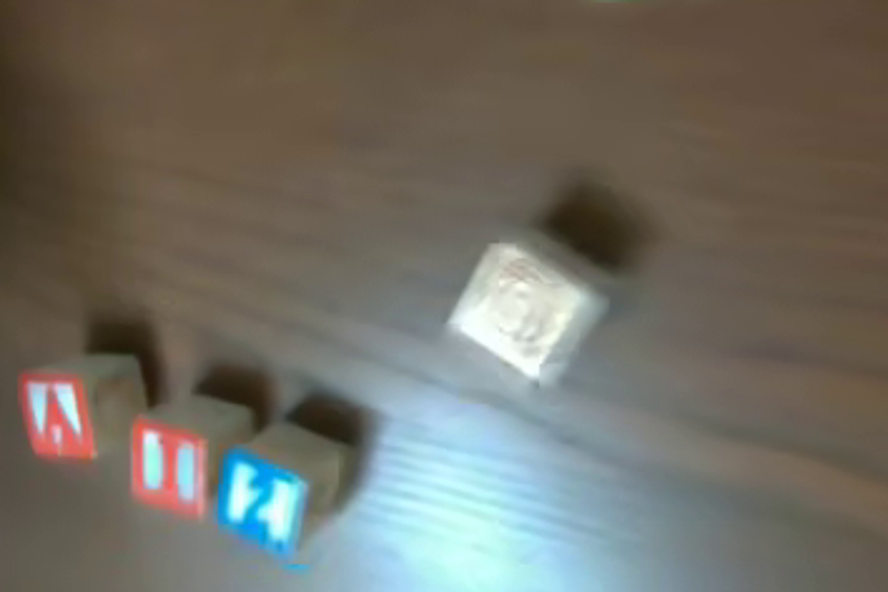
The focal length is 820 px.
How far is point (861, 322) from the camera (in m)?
0.23
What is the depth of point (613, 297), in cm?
24.7
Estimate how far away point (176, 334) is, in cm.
30.6
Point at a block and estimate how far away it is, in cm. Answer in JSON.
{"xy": [84, 395], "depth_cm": 28.8}
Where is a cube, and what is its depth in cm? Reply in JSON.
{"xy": [284, 470], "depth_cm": 26.7}
